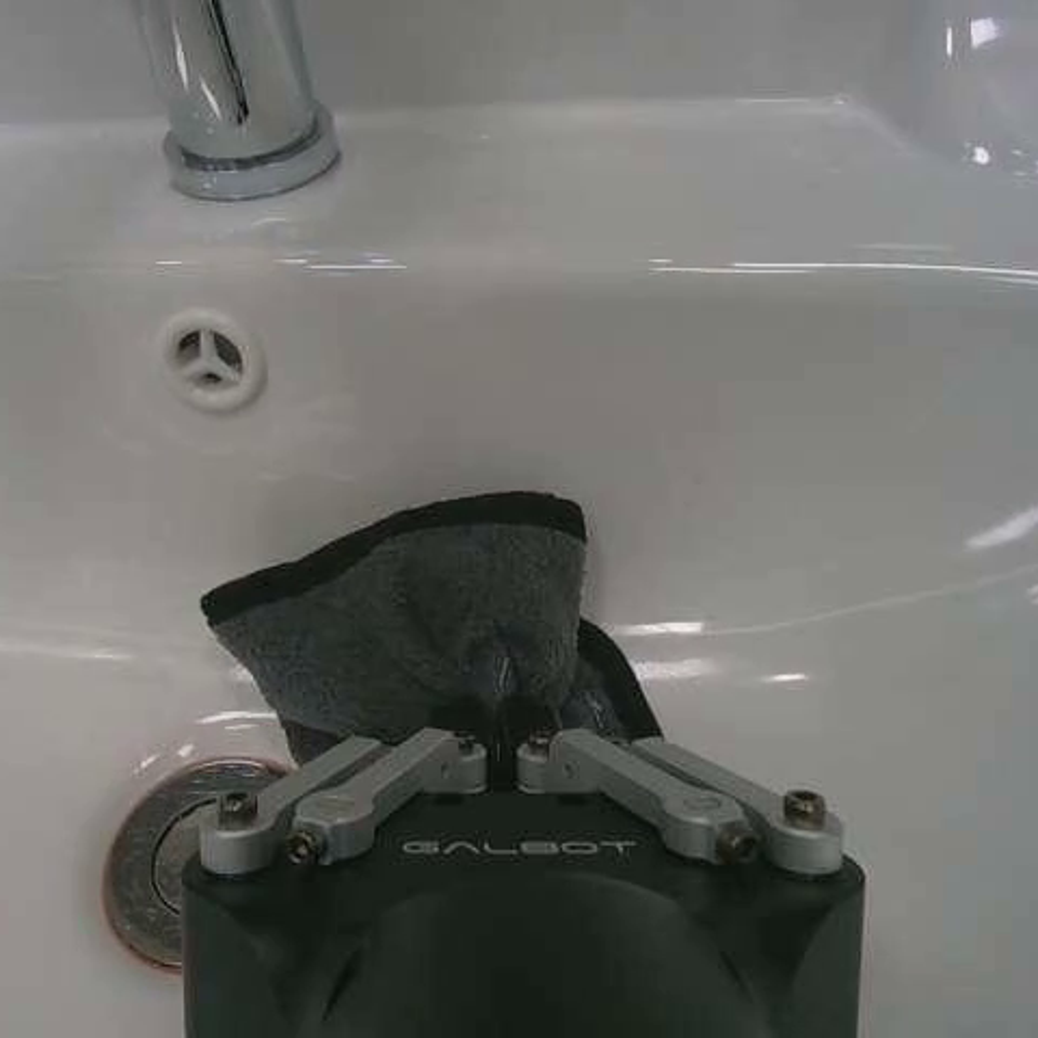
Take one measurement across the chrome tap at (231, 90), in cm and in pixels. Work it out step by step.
Real size ≈ 4.2 cm
Edge pixels: (164, 106), (308, 74)
Size in pixels = √((308 − 164)² + (106 − 74)²) = 148 px
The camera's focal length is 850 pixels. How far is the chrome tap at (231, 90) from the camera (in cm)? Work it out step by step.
Depth = focal length × real size / size in pixels = 850 × 4.2 / 148 = 24.1 cm
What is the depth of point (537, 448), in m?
0.23
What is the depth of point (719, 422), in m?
0.22
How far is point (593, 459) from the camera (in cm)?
23.2
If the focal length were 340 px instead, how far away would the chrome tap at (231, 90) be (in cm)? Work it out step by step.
Depth = focal length × real size / size in pixels = 340 × 4.2 / 148 = 9.6 cm
